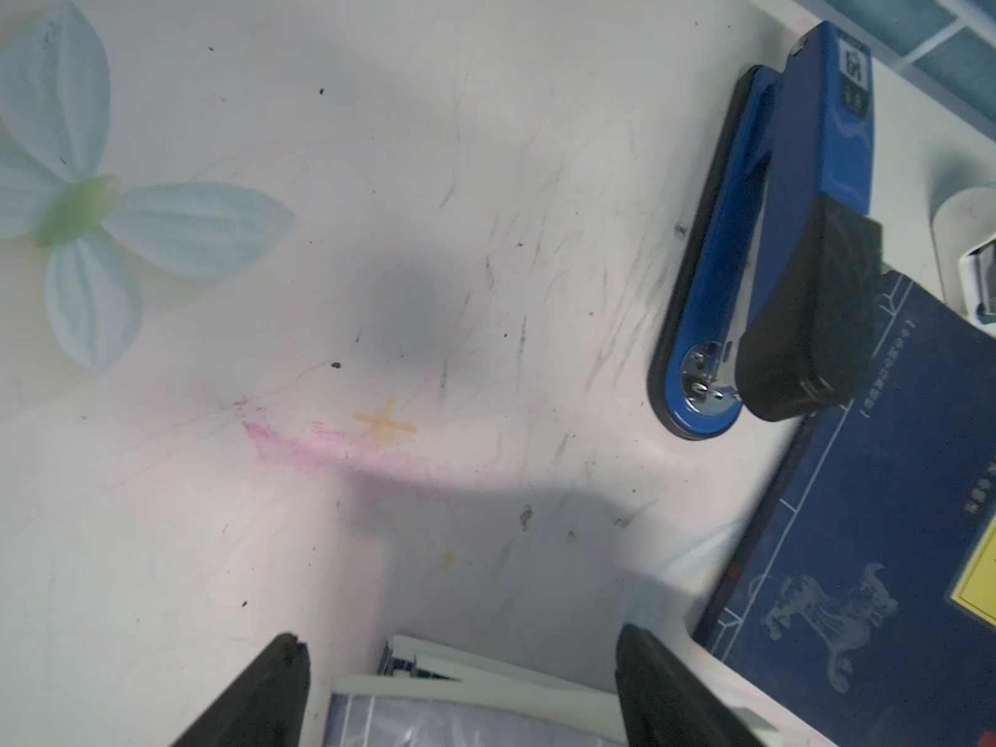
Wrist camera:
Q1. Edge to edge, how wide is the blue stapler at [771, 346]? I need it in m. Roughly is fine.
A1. Approx. 0.07 metres

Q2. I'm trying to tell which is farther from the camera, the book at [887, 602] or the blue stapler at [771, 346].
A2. The book

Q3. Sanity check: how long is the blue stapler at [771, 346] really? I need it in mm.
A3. Approx. 140 millimetres

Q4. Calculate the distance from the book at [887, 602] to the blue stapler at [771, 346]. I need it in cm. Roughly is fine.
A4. Approx. 14 centimetres

